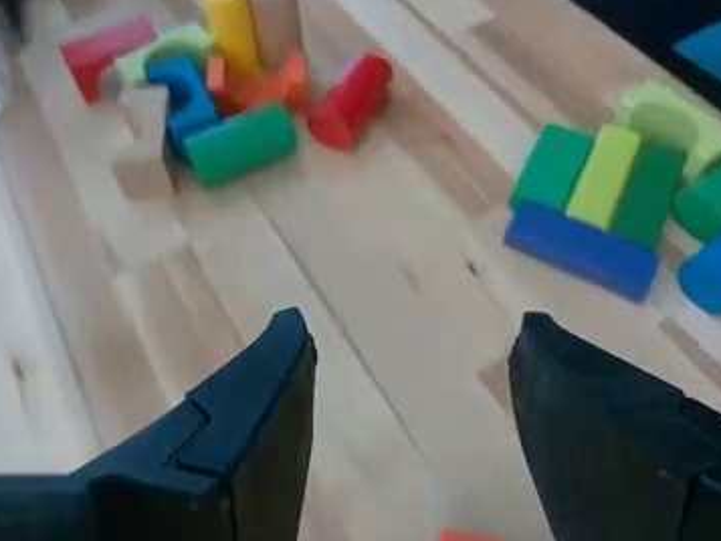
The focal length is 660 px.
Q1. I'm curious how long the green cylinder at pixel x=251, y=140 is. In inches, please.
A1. 2.4

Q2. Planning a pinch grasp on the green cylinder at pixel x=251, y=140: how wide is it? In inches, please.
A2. 1.2

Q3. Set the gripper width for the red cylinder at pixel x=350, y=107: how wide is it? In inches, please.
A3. 1.2

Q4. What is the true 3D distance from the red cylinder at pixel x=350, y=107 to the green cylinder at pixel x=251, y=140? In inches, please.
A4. 2.4

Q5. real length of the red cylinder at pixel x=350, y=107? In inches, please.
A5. 2.6

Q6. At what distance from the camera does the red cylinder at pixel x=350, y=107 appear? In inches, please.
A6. 15.1

